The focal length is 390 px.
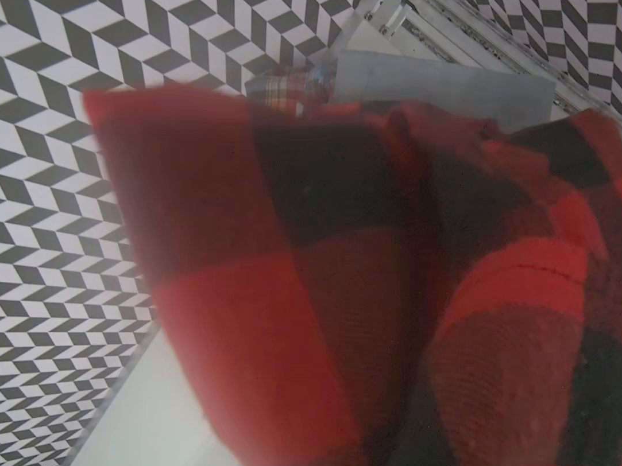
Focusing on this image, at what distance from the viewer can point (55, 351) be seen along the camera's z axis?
1.883 feet

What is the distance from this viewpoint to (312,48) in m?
0.496

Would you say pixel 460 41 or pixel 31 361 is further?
pixel 31 361

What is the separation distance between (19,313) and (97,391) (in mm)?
216

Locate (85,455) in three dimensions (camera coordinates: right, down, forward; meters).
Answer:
(-0.353, 0.333, 0.646)

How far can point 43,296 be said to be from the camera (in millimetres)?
516

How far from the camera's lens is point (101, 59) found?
396 millimetres

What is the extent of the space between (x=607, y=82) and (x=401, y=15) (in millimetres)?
212

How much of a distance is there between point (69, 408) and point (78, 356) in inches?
4.65

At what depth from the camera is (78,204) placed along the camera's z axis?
47.0cm

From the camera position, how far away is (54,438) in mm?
675

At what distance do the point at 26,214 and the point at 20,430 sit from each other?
1.221ft

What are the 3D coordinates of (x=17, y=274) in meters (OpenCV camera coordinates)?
(-0.319, 0.047, 0.480)

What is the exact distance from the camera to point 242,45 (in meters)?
0.454

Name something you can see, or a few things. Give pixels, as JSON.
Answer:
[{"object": "red checked shirt", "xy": [289, 311]}]

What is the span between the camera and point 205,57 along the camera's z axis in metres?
0.443

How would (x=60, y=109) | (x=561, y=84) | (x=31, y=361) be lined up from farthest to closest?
(x=31, y=361)
(x=60, y=109)
(x=561, y=84)

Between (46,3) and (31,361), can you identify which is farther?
(31,361)
